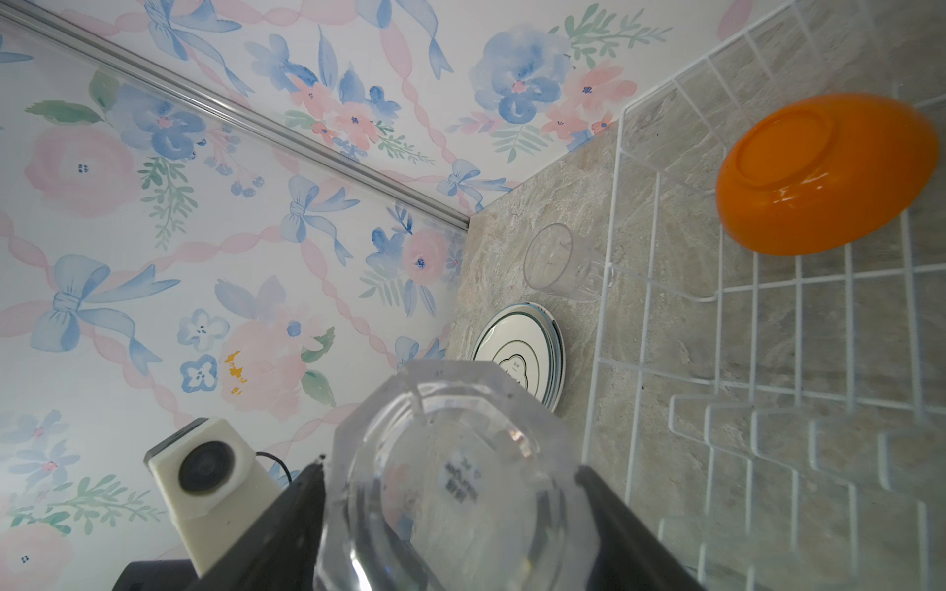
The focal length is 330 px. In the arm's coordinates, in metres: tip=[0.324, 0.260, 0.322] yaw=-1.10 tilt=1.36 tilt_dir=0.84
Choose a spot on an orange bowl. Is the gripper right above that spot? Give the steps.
Orange bowl: pixel (832, 165)
Spot straight below the gripper: (443, 484)
Gap right in the image ~ 0.122 m
Gap up in the image ~ 0.177 m
Image right, in the arm's axes = (cos(yaw), sin(yaw)) = (cos(-1.10), sin(-1.10)) = (0.454, -0.891)
Image up, in the arm's axes = (-sin(yaw), cos(yaw)) = (0.891, 0.454)
Move = gap right * image right + gap up * image up = 0.122 * (0.454, -0.891) + 0.177 * (0.891, 0.454) = (0.213, -0.028) m
New position = tip + move = (0.324, 0.260) + (0.213, -0.028) = (0.537, 0.232) m
Distance to move = sqrt(0.213**2 + (-0.028)**2) = 0.215 m
Lined up (within 0.02 m)? 0.215 >= 0.02, so no
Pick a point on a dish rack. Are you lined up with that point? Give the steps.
Dish rack: pixel (813, 454)
Spot straight below the gripper: (443, 484)
Gap right in the image ~ 0.014 m
Gap up in the image ~ 0.043 m
Image right, in the arm's axes = (cos(yaw), sin(yaw)) = (cos(-1.10), sin(-1.10)) = (0.454, -0.891)
Image up, in the arm's axes = (-sin(yaw), cos(yaw)) = (0.891, 0.454)
Move = gap right * image right + gap up * image up = 0.014 * (0.454, -0.891) + 0.043 * (0.891, 0.454) = (0.045, 0.007) m
New position = tip + move = (0.324, 0.260) + (0.045, 0.007) = (0.369, 0.267) m
Distance to move = sqrt(0.045**2 + 0.007**2) = 0.046 m
Lined up (within 0.02 m)? 0.046 >= 0.02, so no
